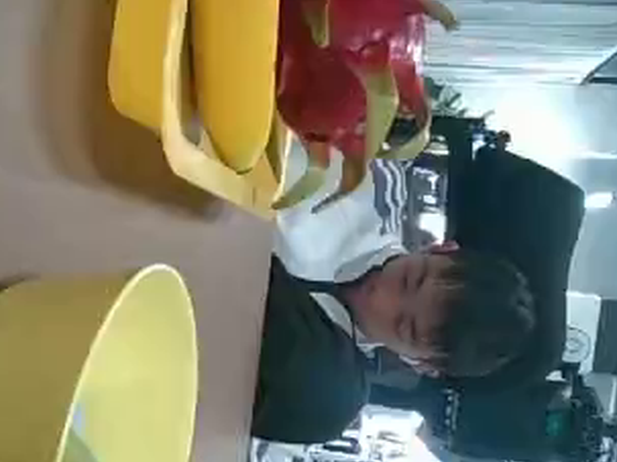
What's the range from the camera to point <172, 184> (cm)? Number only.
38.1
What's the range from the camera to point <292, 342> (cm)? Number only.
68.3
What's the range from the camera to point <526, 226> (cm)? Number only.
126.3
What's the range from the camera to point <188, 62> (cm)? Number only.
36.7
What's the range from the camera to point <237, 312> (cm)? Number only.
56.4
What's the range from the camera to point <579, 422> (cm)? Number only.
207.9
